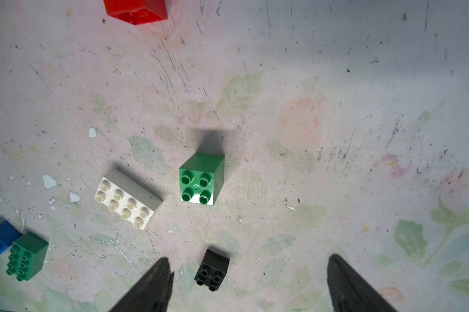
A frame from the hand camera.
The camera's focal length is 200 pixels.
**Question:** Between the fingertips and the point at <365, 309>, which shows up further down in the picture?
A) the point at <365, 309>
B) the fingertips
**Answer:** A

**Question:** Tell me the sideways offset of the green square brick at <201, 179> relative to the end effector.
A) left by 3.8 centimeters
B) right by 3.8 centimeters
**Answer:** A

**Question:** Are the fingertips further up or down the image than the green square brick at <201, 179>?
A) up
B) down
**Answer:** B

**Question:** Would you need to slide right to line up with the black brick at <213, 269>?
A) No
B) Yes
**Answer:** A

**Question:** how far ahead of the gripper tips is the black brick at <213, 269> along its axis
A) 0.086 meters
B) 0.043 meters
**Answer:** A

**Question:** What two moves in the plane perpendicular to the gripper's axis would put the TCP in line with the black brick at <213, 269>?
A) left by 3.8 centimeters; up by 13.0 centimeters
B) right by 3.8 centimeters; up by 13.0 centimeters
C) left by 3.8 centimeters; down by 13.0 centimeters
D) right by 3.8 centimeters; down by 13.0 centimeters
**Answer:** C

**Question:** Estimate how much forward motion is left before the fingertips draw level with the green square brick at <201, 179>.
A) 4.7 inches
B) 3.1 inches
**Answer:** B

